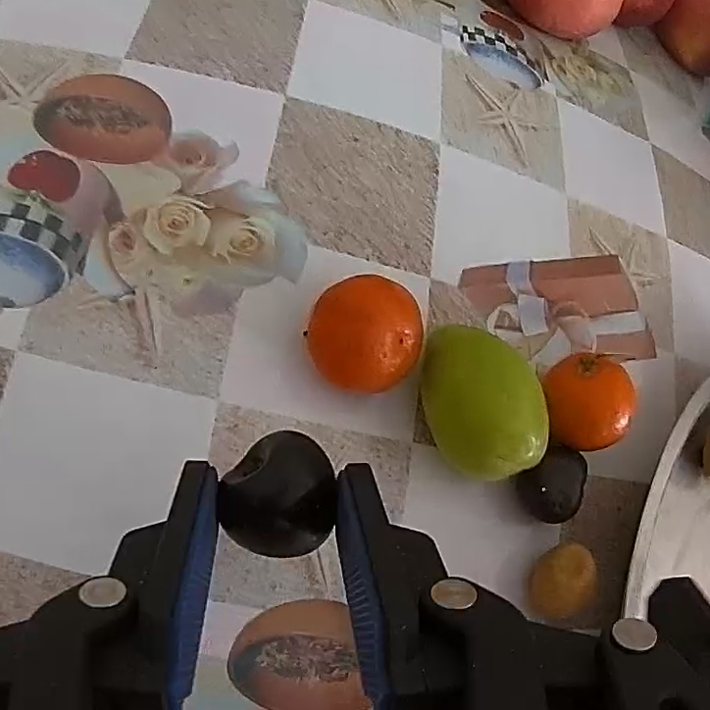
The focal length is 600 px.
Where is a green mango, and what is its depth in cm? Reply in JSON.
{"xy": [482, 402], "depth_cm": 17.0}
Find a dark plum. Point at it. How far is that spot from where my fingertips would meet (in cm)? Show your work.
Where the fingertips would meet: pixel (267, 476), depth ≈ 13.1 cm
Dark plum: pixel (279, 513), depth ≈ 11.6 cm
Ahead = object depth - fingertip depth = 11.6 - 13.1 = -1.5 cm
Right of the fingertips ≈ 0.2 cm
Down from the fingertips ≈ 0.4 cm
Straight-line distance = sqrt(ahead^2 + right^2 + down^2) = sqrt((-1.5)^2 + 0.2^2 + 0.4^2) = 1.6 cm
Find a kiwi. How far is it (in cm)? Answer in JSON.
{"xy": [564, 579], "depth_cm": 16.9}
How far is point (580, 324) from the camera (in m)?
0.22
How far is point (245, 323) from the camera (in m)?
0.20
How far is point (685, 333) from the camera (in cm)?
23.5
